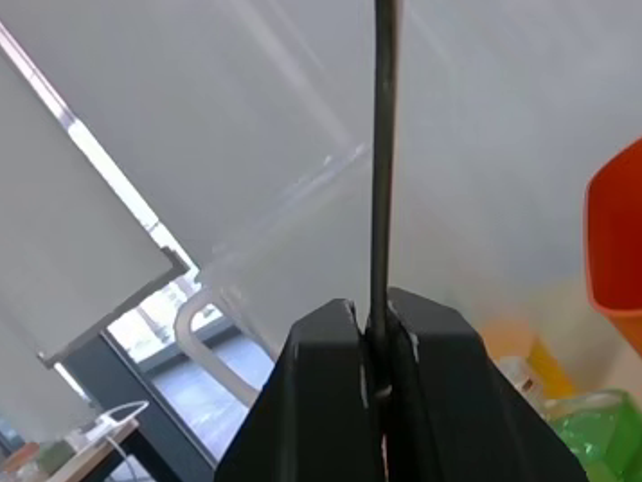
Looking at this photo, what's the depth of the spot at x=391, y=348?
Roughly 80 mm

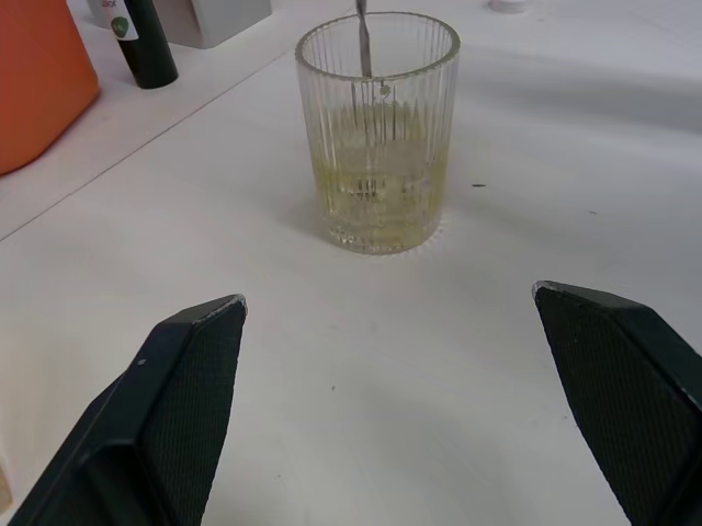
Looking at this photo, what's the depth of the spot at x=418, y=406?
Roughly 171 mm

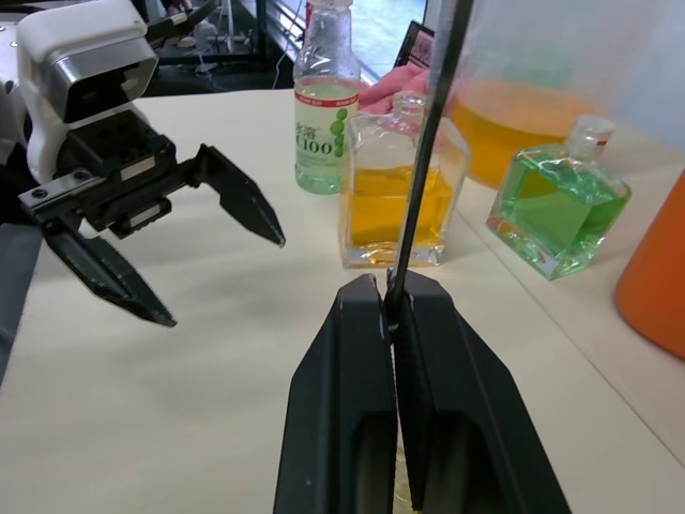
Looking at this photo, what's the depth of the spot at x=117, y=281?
Roughly 181 mm

